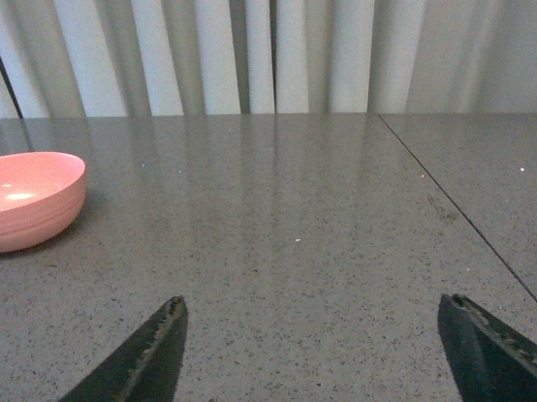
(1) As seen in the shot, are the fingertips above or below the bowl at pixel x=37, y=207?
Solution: Below
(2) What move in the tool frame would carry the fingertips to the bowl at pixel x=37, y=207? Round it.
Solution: Left by 19 cm; down by 7 cm; forward by 19 cm
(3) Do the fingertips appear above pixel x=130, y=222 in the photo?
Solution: No
